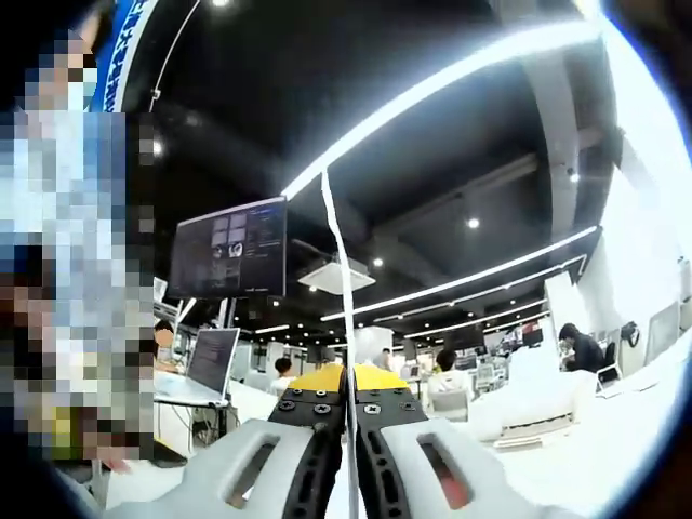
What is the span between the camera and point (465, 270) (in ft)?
12.606

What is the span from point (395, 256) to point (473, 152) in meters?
2.006

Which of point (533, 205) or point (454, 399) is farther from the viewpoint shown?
point (533, 205)

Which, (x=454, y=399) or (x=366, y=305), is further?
(x=366, y=305)

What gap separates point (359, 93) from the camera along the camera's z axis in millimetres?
1555

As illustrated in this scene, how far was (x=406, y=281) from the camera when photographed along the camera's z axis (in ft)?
13.789

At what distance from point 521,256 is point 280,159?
395.4 centimetres

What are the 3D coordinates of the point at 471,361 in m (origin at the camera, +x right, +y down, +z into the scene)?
(1.650, 1.307, 2.470)

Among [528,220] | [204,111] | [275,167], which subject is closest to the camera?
[204,111]

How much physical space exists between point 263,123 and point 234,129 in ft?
1.068

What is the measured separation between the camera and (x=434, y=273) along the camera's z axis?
3917mm

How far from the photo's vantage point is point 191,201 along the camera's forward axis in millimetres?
2538

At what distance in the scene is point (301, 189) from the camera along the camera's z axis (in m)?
1.971

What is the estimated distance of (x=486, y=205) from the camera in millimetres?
2508

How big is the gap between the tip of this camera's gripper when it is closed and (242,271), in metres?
0.685

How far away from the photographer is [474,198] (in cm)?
243.1

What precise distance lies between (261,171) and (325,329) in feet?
12.046

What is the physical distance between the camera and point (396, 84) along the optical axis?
56.64 inches

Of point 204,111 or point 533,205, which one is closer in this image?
point 204,111

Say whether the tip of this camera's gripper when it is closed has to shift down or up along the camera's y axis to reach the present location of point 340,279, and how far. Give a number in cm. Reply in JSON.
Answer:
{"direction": "down", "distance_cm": 20.2}

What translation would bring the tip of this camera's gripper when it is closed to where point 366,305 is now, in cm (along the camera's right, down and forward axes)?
(41.6, 89.8, 487.4)

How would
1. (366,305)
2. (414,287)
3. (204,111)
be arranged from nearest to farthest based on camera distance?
(204,111) < (414,287) < (366,305)

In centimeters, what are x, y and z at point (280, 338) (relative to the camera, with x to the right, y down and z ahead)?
(-157.5, 181.8, 505.3)

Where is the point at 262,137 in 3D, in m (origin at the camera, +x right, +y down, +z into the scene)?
(-0.846, -1.250, 1.921)

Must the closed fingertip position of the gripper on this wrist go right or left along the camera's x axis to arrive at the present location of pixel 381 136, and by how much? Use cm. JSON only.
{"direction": "right", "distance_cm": 31.6}

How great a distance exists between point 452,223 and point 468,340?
5.206 ft

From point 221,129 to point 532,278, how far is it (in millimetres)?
6292
